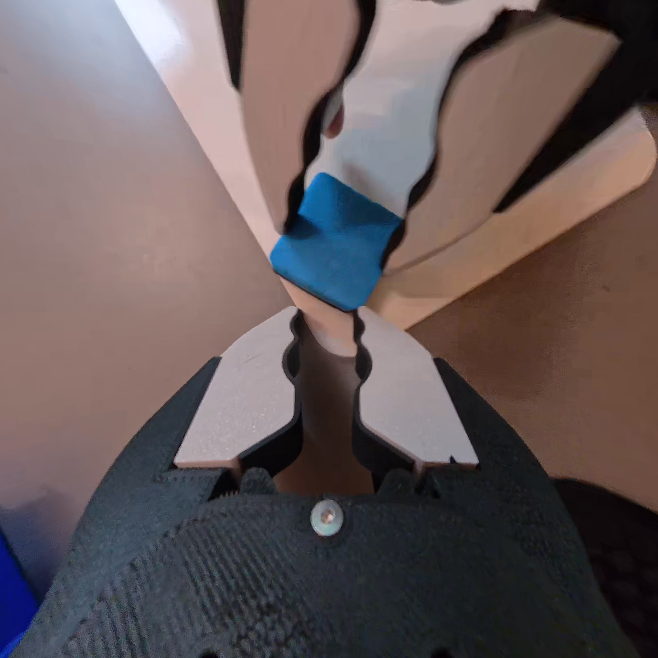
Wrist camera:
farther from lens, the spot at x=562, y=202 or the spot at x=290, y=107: the spot at x=562, y=202
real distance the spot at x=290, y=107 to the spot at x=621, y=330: 0.21 meters
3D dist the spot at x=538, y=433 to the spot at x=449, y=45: 0.23 meters
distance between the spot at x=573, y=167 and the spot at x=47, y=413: 0.31 meters
